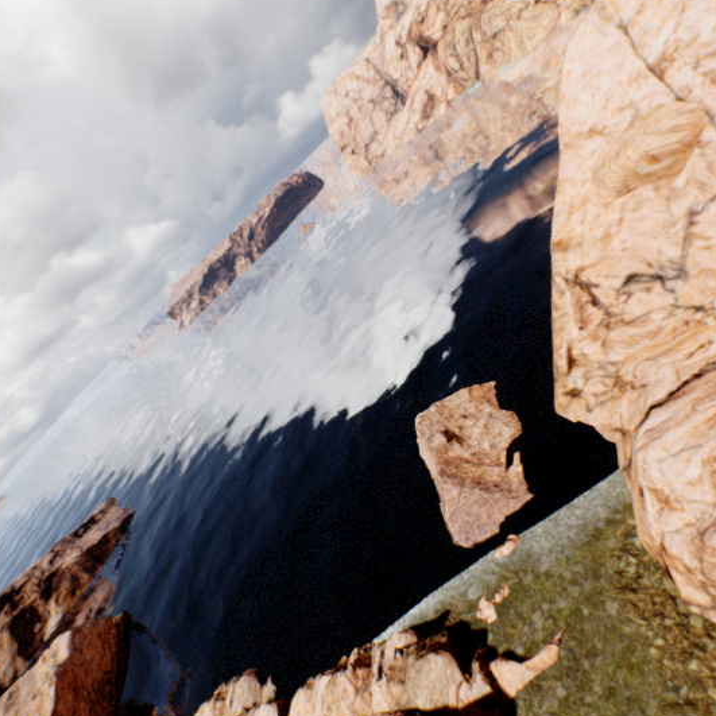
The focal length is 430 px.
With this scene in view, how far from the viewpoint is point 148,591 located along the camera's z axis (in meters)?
58.7

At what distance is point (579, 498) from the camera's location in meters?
26.4

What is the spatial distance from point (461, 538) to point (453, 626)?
5527 millimetres

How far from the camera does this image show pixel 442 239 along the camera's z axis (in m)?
66.6

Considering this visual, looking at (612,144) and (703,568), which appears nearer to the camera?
(703,568)

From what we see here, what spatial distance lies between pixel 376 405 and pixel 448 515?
19.5 meters

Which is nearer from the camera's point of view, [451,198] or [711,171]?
[711,171]

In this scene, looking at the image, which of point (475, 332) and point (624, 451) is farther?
point (475, 332)

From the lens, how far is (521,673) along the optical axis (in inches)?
806

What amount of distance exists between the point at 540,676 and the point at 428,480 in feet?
56.0

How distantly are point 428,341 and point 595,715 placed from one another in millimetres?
36752

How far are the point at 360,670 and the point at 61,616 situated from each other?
7288 centimetres

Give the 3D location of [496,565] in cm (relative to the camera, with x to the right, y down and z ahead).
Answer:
(873, 1293, 2702)

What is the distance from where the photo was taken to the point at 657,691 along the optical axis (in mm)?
16456

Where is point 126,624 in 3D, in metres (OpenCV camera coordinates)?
(-28.14, 32.45, 54.67)

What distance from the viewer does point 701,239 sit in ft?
73.2

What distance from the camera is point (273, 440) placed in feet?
204

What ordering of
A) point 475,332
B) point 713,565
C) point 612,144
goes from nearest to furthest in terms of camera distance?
point 713,565 → point 612,144 → point 475,332

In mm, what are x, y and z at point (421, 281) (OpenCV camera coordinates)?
(9348, -11286, 62241)

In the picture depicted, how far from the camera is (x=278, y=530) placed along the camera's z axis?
46.9m

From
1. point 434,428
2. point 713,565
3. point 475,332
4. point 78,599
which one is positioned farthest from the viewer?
point 78,599

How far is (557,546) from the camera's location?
2471 centimetres

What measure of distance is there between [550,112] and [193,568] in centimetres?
8603
